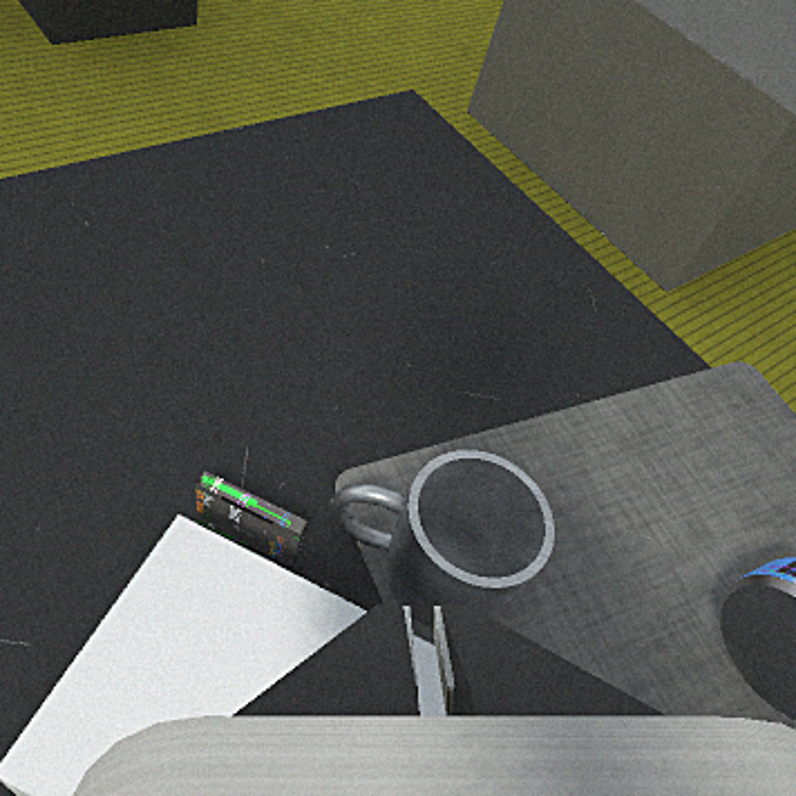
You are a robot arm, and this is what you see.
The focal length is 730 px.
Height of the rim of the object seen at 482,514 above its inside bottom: 0.071 m
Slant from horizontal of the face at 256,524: 89°
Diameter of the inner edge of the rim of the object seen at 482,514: 0.066 m
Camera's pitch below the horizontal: 51°
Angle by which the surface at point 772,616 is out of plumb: 0°
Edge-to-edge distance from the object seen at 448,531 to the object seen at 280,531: 0.015 m
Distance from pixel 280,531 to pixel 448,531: 0.109 m
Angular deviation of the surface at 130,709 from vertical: 90°
